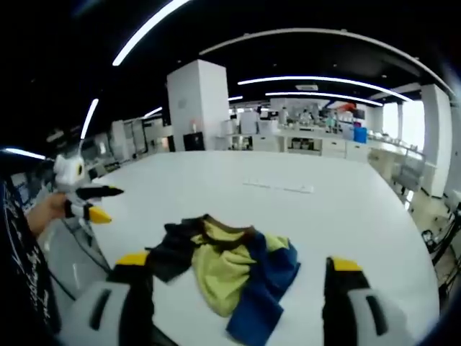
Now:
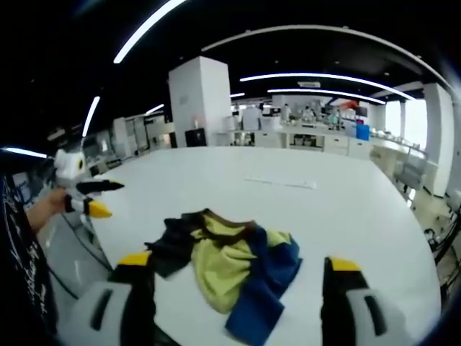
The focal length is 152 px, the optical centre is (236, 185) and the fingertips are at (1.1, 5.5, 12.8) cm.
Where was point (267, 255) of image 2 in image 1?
[266, 259]
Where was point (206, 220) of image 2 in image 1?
[206, 225]
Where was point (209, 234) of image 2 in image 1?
[209, 239]
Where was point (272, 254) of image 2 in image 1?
[271, 259]
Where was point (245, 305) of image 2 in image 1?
[245, 309]
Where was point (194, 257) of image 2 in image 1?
[195, 262]
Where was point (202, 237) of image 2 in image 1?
[202, 242]
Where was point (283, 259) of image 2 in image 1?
[282, 263]
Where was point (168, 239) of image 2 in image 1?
[168, 244]
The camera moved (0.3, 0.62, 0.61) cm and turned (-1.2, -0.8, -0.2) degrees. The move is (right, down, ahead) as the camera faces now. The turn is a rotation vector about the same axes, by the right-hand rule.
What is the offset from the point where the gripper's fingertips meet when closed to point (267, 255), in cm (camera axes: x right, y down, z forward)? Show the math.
Same point in image 1: (266, 259)
Lens distortion: small
Without the rotation = (266, 259) rotated by (1.2, 0.8, 0.2) degrees = (268, 255)
Parallax in x = 268 - 267 = 1 px, too small to triangulate
Depth by eye ~ 25.3 cm
Right of the camera ~ 5.6 cm
Down from the camera ~ 12.8 cm
From the fingertips = (right, down, depth) - fingertips = (5.6, 12.8, 25.3) - (1.1, 5.5, 12.8) = (4.5, 7.3, 12.5) cm
Would the fingertips close on that exact spot? no
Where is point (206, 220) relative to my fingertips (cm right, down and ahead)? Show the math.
Same point in image 1: (206, 225)
Lens distortion: small
Without the rotation = (206, 225) rotated by (1.2, 0.8, 0.2) degrees = (208, 221)
Parallax in x = 208 - 206 = 2 px, too small to triangulate
Depth by eye ~ 33.0 cm
Right of the camera ~ -6.9 cm
Down from the camera ~ 7.8 cm
From the fingertips = (right, down, depth) - fingertips = (-6.9, 7.8, 33.0) - (1.1, 5.5, 12.8) = (-8.0, 2.3, 20.2) cm
Would the fingertips close on that exact spot? no
